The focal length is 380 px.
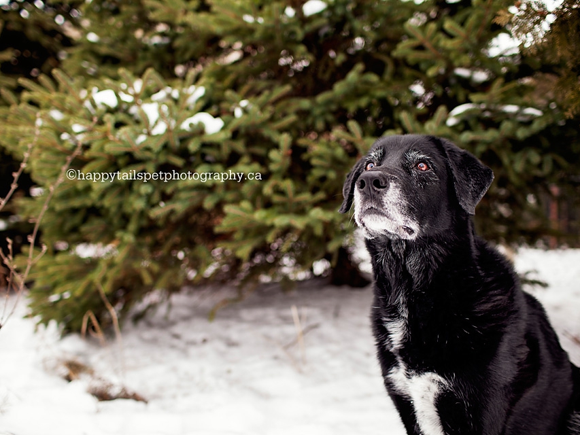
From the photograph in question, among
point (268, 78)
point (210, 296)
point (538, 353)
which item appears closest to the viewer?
point (538, 353)

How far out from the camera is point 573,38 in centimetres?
216

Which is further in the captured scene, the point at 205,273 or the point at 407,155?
the point at 205,273

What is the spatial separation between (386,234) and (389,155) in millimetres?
466

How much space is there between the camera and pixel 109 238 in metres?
3.77

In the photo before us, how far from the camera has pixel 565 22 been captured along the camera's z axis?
85.4 inches

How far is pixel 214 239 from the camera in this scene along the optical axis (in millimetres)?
4388

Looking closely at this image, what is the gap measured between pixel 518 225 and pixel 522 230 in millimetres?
74

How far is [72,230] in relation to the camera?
13.1ft

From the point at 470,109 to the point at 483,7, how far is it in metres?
0.73

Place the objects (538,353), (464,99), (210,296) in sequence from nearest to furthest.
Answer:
(538,353) → (464,99) → (210,296)

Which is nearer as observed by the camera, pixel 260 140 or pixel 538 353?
pixel 538 353

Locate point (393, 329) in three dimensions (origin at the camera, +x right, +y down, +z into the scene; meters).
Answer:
(0.54, 0.59, 1.97)

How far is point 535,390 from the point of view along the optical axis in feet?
6.06

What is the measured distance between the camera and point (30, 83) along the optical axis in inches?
136

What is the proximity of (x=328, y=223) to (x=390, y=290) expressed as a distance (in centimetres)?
156

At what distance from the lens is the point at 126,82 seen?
3.23m

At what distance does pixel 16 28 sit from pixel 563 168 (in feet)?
23.3

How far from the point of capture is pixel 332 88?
423 cm

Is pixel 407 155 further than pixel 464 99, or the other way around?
pixel 464 99

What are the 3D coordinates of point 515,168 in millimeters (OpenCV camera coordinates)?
(1800, -394, 2992)

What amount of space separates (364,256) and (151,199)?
3437 mm

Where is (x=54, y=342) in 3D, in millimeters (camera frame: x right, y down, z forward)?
(-2484, 1325, 4002)
